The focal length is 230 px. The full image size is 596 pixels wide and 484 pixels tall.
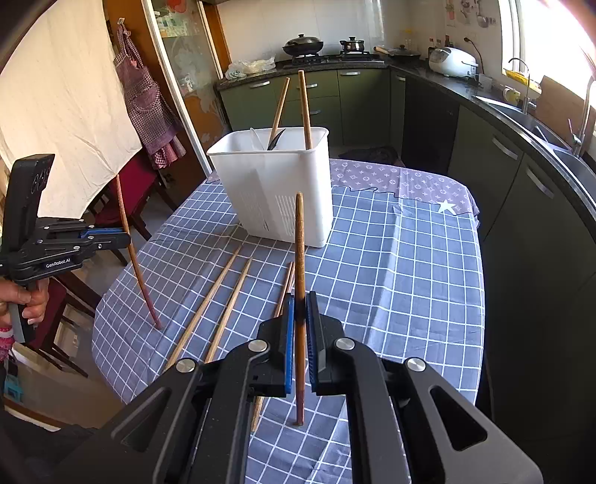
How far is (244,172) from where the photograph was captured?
25.4 centimetres

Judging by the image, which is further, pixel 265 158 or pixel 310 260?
pixel 310 260

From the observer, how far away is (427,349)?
0.687 feet

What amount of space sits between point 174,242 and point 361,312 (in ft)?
1.156

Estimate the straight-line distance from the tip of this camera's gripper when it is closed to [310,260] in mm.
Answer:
190

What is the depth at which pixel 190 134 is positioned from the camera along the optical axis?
3.555ft

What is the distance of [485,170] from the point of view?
23.43 inches

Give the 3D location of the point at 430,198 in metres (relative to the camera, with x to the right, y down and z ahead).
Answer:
(0.241, -0.085, 0.356)

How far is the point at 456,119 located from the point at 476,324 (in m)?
0.916

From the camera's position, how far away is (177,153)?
47.32 inches

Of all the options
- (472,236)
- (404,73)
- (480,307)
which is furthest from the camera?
(404,73)

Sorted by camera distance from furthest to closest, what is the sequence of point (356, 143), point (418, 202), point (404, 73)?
1. point (356, 143)
2. point (404, 73)
3. point (418, 202)

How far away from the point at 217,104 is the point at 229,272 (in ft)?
5.229

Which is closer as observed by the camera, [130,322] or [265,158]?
[265,158]

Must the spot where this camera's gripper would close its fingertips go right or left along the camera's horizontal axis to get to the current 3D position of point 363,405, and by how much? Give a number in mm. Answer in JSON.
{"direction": "right", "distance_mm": 17}

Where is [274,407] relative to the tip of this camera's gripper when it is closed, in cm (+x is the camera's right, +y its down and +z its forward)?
(-2.4, 13.8, 7.2)

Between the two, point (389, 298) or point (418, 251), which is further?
point (418, 251)

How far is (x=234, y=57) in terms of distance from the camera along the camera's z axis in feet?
4.929

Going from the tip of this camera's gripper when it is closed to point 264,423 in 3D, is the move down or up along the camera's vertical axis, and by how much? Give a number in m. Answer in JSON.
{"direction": "down", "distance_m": 0.154}

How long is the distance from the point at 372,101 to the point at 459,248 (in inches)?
63.06

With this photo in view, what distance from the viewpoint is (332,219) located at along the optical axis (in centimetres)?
33.1

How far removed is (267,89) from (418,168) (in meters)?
1.182

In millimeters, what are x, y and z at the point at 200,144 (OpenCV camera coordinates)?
(-577, -613, 1212)

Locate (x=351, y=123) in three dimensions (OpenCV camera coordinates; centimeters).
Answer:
(43.3, -95.8, 158.2)

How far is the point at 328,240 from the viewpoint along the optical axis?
336 mm

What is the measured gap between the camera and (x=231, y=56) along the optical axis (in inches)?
58.82

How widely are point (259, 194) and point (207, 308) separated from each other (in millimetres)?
171
